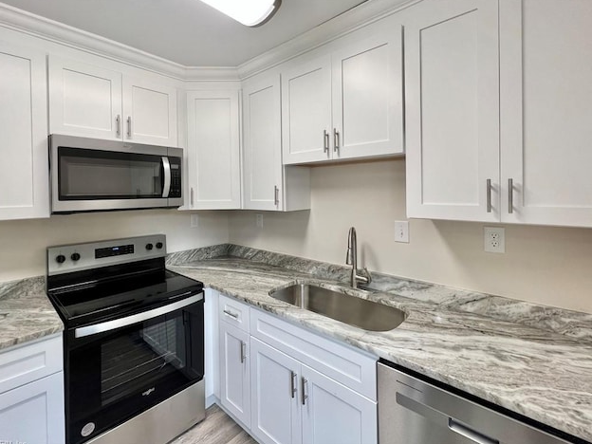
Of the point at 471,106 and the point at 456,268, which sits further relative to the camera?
the point at 456,268

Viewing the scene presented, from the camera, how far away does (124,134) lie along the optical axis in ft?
6.12

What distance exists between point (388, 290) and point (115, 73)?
2086 mm

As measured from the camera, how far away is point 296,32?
168 centimetres

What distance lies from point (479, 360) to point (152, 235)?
2.19 metres

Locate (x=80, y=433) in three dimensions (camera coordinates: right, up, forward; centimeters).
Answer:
(-102, -100, 142)

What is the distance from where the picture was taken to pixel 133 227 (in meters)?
2.25

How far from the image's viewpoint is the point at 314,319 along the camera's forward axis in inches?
53.3

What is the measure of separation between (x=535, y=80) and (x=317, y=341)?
1.27 m

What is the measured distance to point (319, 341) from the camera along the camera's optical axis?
1.32m

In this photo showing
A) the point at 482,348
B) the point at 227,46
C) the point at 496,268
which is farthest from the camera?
the point at 227,46

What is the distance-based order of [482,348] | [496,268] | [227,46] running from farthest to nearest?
[227,46] > [496,268] > [482,348]

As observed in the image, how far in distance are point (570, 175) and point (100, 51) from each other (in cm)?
233

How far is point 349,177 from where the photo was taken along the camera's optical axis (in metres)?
1.95

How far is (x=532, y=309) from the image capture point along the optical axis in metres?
1.28

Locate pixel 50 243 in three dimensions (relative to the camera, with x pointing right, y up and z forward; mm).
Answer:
(-1523, -132, 1868)

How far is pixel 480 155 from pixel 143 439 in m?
2.16

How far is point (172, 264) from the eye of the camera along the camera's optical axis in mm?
2482

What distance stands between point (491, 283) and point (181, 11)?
196 cm

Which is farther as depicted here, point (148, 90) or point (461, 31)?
point (148, 90)

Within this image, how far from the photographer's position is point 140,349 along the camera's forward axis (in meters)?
1.66

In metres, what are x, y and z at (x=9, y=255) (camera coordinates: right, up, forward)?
(-1.65, -0.19, 1.73)
